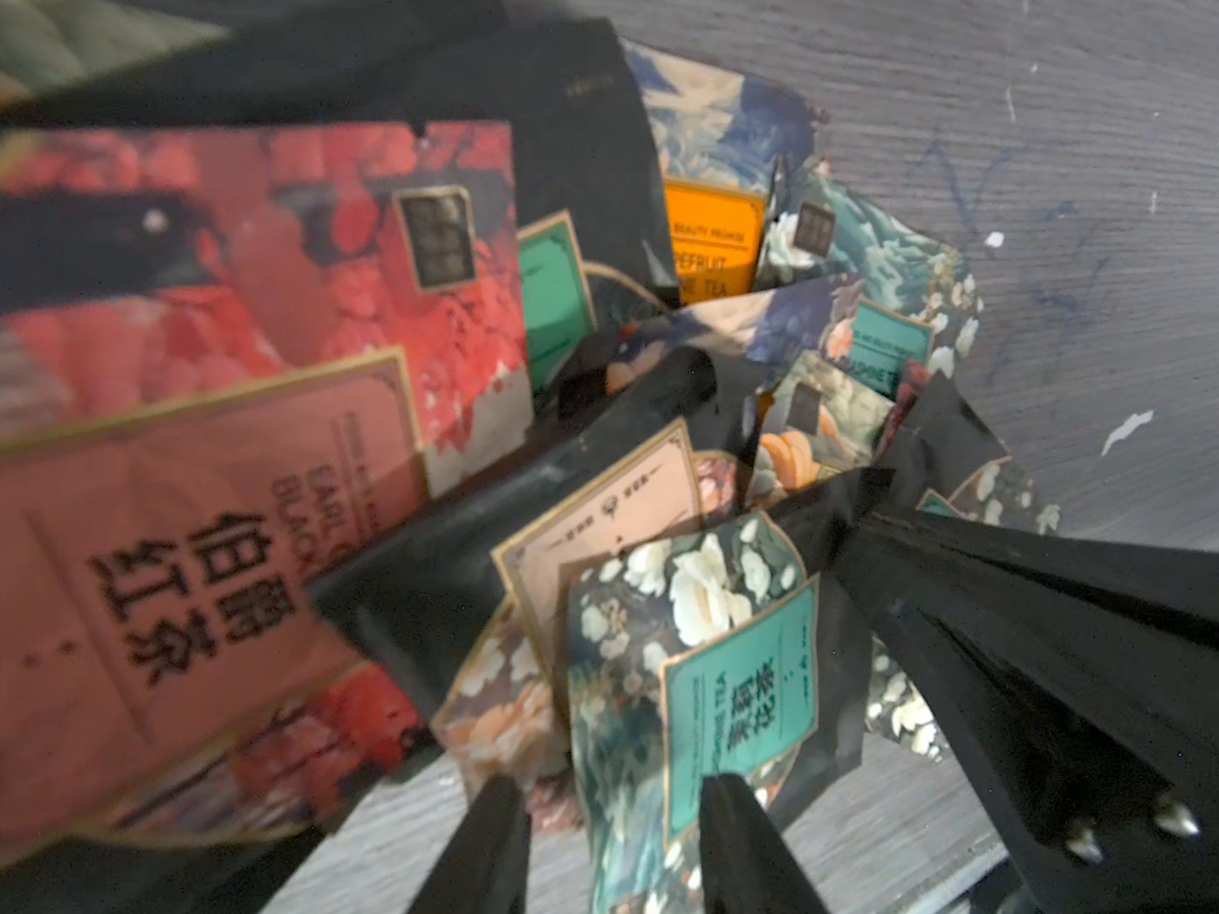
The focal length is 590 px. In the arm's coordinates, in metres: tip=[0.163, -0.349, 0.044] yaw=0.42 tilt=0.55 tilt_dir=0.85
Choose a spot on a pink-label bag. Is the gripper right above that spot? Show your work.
Pink-label bag: at (96, 565)
Where the gripper would land: (599, 814)
Offset right in the image ~ -0.055 m
Offset up in the image ~ 0.052 m
Image right, in the arm's axes = (cos(yaw), sin(yaw)) = (cos(0.42), sin(0.42)) = (0.913, 0.408)
Image up, in the arm's axes = (-sin(yaw), cos(yaw)) = (-0.408, 0.913)
Move = offset right * image right + offset up * image up = -0.055 * (0.913, 0.408) + 0.052 * (-0.408, 0.913) = (-0.071, 0.025) m
Target = tip + move = (0.163, -0.349) + (-0.071, 0.025) = (0.092, -0.324) m
Distance to move = sqrt((-0.071)**2 + 0.025**2) = 0.075 m
Lined up (within 0.02 m)? 0.075 >= 0.02, so no
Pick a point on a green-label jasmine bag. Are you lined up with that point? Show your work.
Green-label jasmine bag: at (738, 693)
Where the gripper would land: (599, 814)
Offset right in the image ~ 0.028 m
Offset up in the image ~ 0.013 m
Image right, in the arm's axes = (cos(yaw), sin(yaw)) = (cos(0.42), sin(0.42)) = (0.913, 0.408)
Image up, in the arm's axes = (-sin(yaw), cos(yaw)) = (-0.408, 0.913)
Move = offset right * image right + offset up * image up = 0.028 * (0.913, 0.408) + 0.013 * (-0.408, 0.913) = (0.020, 0.023) m
Target = tip + move = (0.163, -0.349) + (0.020, 0.023) = (0.183, -0.326) m
Distance to move = sqrt(0.020**2 + 0.023**2) = 0.030 m
Lined up (within 0.02 m)? 0.030 >= 0.02, so no
